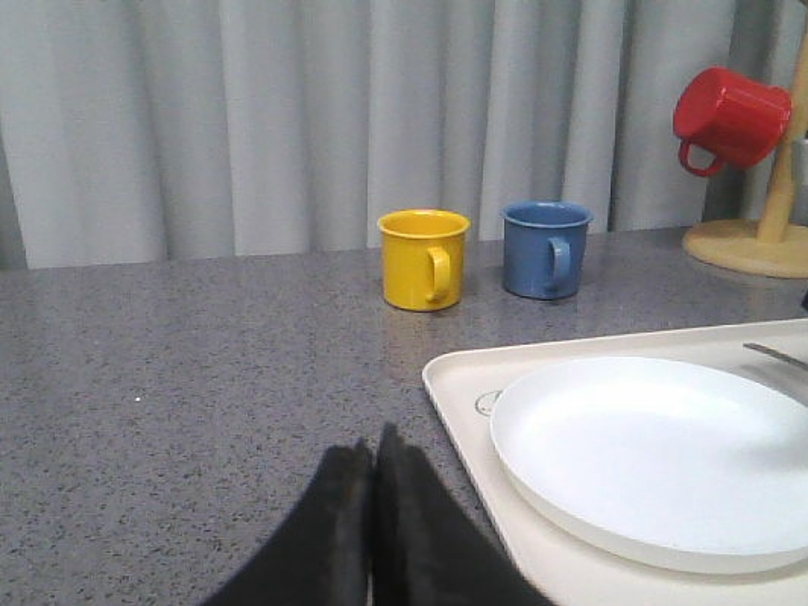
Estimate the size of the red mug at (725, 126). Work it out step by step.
Physical span ≈ 9.5 cm
Opposite edges: (676, 109), (777, 144)
Apparent span = sqrt((777 - 676)^2 + (144 - 109)^2) = 107 px
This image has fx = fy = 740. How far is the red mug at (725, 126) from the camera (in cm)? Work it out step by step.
Distance from the camera = focal length * physical span / apparent span = 740 * 9.5 / 107 = 65.7 cm
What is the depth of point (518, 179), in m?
0.790
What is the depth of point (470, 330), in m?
0.594
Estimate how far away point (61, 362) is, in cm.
55.0
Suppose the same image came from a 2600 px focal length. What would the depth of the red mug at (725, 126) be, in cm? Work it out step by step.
Distance from the camera = focal length * physical span / apparent span = 2600 * 9.5 / 107 = 230.8 cm
